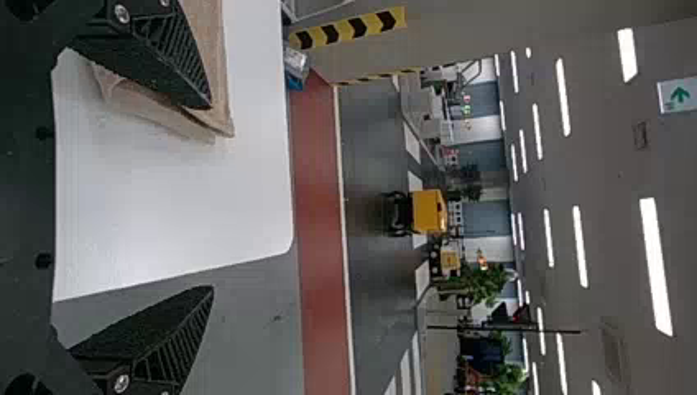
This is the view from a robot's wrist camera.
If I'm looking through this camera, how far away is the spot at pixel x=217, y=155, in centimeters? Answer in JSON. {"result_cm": 43.1}
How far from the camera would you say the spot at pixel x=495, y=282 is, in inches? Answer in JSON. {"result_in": 344.9}
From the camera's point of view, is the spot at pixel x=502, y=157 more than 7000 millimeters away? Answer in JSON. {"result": true}
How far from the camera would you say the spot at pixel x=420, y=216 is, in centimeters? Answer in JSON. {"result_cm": 478.8}
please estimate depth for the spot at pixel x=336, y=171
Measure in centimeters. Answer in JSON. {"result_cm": 313.7}
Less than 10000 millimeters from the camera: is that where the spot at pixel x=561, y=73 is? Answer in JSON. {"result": true}
